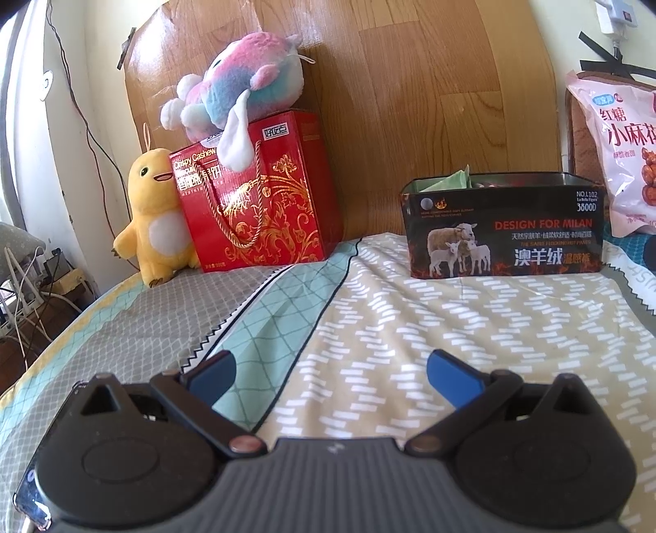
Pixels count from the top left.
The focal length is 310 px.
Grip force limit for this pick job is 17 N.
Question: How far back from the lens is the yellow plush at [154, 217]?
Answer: About 384mm.

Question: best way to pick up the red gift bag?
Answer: lift by its rope handles

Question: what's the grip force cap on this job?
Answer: 17 N

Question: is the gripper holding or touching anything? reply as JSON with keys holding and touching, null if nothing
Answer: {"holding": null, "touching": null}

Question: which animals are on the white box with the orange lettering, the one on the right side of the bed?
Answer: That box is black rather than white, and it shows sheep or goats.

